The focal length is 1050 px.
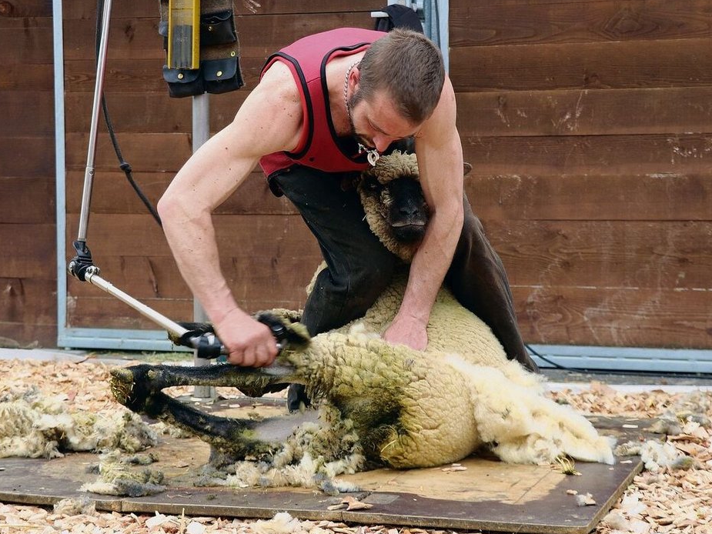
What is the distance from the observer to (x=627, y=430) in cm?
361

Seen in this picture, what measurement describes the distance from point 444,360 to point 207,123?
155cm

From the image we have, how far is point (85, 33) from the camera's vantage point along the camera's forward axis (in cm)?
536

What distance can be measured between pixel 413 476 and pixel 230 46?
1.72 meters

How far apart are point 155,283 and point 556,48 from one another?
2312mm

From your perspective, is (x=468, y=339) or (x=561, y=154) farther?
(x=561, y=154)

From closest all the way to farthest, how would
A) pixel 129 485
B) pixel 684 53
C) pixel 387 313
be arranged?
pixel 129 485, pixel 387 313, pixel 684 53

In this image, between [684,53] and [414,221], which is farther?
[684,53]

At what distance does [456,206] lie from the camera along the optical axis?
3184mm

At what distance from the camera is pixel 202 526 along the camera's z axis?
2571 millimetres

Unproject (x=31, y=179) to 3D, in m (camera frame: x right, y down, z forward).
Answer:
(-1.71, -0.46, 5.52)

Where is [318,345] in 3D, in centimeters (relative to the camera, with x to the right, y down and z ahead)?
(-10, 21, 287)

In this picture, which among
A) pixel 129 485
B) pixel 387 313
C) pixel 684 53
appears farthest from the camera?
pixel 684 53

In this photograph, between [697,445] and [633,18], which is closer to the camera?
[697,445]

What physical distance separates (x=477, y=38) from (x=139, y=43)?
172 cm

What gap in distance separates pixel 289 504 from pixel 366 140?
1.03 m

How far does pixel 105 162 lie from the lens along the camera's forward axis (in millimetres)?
5409

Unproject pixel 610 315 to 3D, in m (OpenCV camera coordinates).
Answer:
(1.17, 0.22, 4.89)

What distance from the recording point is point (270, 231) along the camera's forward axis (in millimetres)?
5282

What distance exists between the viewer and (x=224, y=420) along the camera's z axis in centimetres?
299

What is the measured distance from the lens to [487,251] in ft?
11.3

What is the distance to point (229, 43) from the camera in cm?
376

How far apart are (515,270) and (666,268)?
679 mm
